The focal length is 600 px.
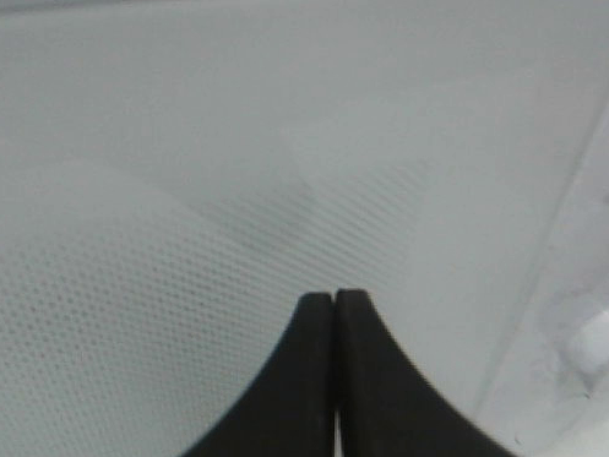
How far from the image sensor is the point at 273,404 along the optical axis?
8.1 centimetres

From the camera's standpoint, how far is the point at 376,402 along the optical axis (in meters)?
0.08

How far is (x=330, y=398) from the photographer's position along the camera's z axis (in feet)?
0.30

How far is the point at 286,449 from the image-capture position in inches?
2.79

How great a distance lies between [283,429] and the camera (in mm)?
75
